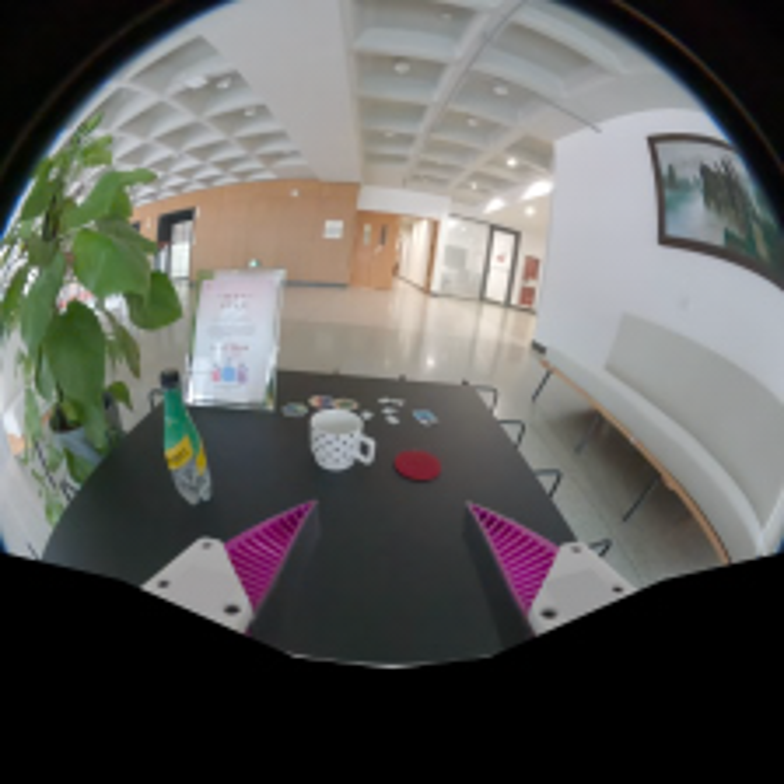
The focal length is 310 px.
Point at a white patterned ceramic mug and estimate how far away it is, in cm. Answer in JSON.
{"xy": [337, 439], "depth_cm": 48.9}
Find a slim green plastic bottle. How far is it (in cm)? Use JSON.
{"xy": [183, 446], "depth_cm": 33.4}
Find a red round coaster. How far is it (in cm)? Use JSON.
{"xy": [421, 467], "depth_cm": 56.3}
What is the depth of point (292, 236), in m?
6.507
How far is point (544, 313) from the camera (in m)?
3.375
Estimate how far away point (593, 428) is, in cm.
142.9
